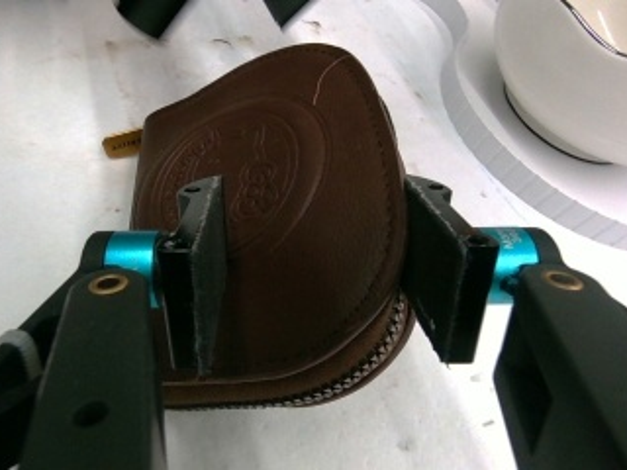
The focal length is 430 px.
- depth of the spot at pixel 89,277
In centimetres, please. Roughly is fine. Write numbers in words.
- Seven centimetres
- Could you check if the spot at pixel 8,42 is closer to the camera than 8.3 centimetres? Answer yes or no.
- No
- Does the spot at pixel 551,263 lie farther from the camera than the spot at pixel 439,431? Answer yes or no.
- No
- the spot at pixel 578,306 vs the spot at pixel 212,173, which is further away
- The spot at pixel 212,173
